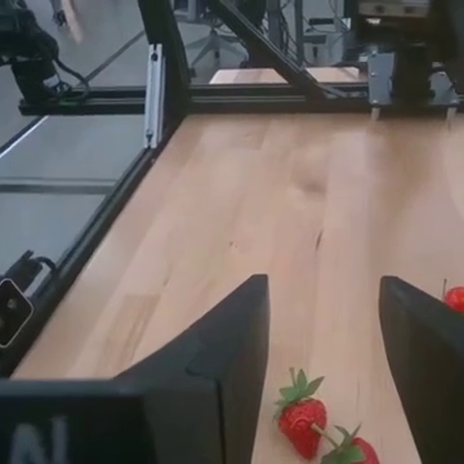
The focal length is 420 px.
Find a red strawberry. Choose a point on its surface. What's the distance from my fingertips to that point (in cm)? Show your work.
Where the fingertips would meet: pixel (329, 302), depth ~ 10.9 cm
Red strawberry: pixel (303, 413), depth ~ 26.5 cm
Forward = object depth - fingertip depth = 26.5 - 10.9 = 15.6 cm
Right of the fingertips ~ -0.1 cm
Down from the fingertips ~ 9.7 cm
Distance = sqrt(forward**2 + right**2 + down**2) = sqrt(15.6**2 + (-0.1)**2 + 9.7**2) = 18.4 cm
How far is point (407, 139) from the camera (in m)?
0.575
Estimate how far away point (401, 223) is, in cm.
44.4
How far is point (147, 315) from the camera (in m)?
0.372
